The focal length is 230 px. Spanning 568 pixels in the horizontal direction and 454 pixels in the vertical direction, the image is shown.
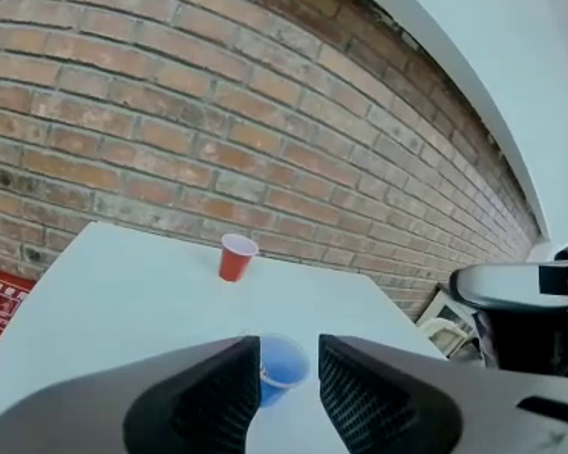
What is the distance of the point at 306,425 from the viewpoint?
240 millimetres

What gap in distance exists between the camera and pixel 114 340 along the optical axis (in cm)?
24.6

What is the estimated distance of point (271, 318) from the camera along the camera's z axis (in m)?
0.414

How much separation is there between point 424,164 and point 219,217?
0.675 metres

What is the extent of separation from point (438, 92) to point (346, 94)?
0.360 m

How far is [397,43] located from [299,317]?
0.736 metres

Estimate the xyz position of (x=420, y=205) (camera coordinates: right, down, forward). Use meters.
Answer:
(0.497, -0.078, 0.769)

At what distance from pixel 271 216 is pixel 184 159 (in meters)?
0.251

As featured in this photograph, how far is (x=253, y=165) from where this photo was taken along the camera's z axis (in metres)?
0.522

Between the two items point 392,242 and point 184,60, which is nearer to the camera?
point 184,60

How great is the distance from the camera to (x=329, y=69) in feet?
1.568

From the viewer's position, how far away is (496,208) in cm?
101.5

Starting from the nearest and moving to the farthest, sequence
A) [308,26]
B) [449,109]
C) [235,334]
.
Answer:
[235,334]
[308,26]
[449,109]

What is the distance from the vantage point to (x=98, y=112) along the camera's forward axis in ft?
1.204

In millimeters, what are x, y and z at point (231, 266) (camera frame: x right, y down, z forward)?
(-103, 79, 449)

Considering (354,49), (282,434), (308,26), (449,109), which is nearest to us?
(282,434)

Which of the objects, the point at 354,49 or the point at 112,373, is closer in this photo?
the point at 112,373

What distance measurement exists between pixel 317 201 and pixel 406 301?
2.582ft

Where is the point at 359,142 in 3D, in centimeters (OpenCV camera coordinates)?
(20.1, -22.8, 58.4)

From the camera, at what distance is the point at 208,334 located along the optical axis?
0.327 m

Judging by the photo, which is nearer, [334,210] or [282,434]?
[282,434]

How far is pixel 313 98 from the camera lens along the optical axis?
1.633ft

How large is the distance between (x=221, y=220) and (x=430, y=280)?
1.048 metres
